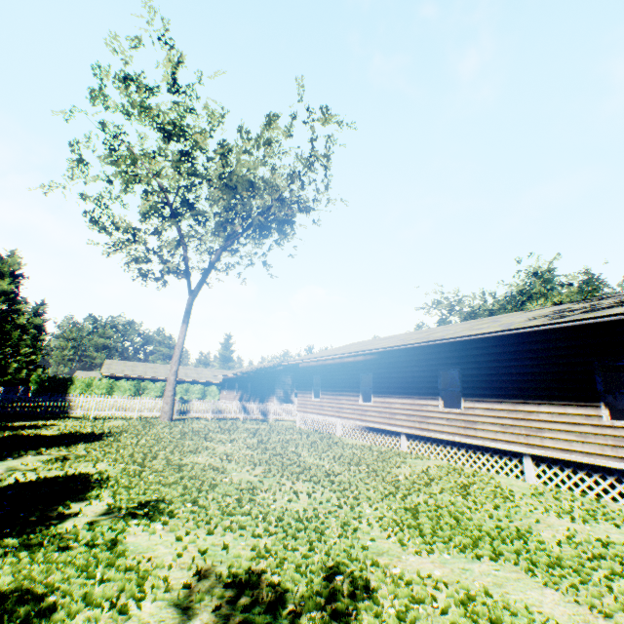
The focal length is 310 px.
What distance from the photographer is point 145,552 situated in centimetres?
423

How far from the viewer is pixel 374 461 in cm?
1082

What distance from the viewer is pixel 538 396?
9406 millimetres

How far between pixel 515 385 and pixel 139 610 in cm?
1078

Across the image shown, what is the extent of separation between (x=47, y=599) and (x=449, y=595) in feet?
14.2

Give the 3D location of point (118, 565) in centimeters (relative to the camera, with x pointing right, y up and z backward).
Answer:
(-233, -306, -376)

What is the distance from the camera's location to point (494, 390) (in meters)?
10.6

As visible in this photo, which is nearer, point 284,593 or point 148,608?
point 148,608

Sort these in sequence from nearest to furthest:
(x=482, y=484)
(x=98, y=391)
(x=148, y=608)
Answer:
(x=148, y=608) → (x=482, y=484) → (x=98, y=391)

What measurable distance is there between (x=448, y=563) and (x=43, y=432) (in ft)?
52.5

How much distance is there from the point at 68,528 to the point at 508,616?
19.5ft

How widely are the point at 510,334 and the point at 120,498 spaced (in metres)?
11.2

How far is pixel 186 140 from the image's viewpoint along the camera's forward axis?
16.0m

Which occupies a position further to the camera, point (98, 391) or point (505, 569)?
point (98, 391)

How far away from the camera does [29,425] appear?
1490cm

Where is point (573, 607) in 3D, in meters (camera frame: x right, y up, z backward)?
(2.99, -3.38, -3.57)

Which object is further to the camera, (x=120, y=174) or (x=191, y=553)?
(x=120, y=174)

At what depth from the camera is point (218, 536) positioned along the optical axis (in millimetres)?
4812

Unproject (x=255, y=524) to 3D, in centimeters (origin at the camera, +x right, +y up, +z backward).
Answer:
(-94, -356, -524)

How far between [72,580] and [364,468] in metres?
7.92

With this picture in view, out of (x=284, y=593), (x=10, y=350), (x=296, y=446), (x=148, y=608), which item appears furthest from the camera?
(x=10, y=350)

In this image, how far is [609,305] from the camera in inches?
350

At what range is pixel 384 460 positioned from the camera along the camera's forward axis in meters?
11.3
